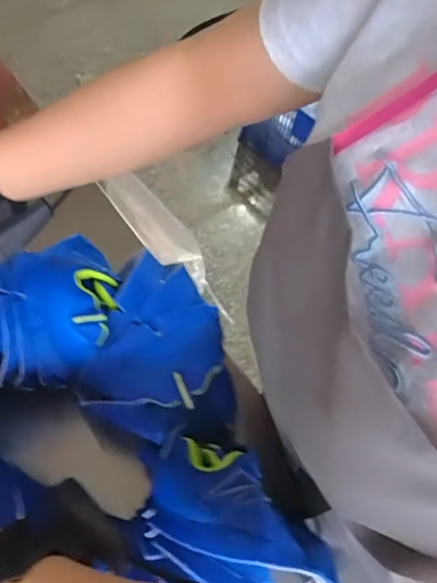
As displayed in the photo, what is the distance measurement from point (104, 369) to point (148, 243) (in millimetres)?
601

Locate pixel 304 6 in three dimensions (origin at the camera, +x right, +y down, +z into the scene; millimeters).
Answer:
(47, -166, 282)

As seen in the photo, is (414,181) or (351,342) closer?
(351,342)

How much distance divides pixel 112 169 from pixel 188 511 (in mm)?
274

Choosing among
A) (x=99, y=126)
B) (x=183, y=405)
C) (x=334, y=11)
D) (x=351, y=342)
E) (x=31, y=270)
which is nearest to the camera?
(x=351, y=342)

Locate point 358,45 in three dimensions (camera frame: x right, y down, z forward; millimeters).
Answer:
(71, -131, 264)

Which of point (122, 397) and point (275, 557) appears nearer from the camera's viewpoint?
point (275, 557)

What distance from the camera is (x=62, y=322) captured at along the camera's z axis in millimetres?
444

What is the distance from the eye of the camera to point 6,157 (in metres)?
0.352

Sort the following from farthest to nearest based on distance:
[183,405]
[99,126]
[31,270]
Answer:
[31,270]
[183,405]
[99,126]

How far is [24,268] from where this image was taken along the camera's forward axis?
48.2 cm

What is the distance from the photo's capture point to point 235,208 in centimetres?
172.4

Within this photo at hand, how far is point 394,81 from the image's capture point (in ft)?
0.802

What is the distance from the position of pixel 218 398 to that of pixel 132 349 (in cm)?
8.8

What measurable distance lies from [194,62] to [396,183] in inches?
6.86

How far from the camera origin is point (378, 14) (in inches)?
9.90

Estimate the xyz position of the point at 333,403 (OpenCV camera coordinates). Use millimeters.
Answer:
(44, 45, 213)

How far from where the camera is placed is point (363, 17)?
0.265 metres

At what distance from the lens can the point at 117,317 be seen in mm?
457

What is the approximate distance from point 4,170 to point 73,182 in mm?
57

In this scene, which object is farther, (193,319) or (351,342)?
(193,319)

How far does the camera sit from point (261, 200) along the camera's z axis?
173.6 centimetres

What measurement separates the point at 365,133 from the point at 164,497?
0.317 m
